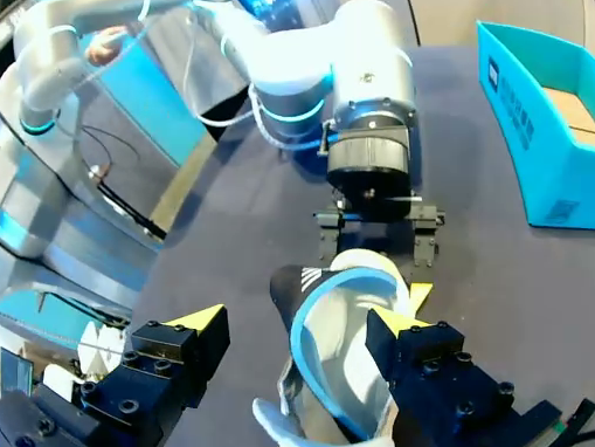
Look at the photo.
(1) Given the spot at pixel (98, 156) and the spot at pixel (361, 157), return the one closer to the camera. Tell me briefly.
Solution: The spot at pixel (361, 157), it seems.
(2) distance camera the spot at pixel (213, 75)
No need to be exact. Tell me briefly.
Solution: Somewhere near 25in.
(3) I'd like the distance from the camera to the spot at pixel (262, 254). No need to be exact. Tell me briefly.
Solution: Estimated at 14in.
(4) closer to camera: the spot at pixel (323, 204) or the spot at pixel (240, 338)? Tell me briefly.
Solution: the spot at pixel (240, 338)
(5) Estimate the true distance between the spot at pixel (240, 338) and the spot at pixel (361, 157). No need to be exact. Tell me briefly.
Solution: That's roughly 11in.
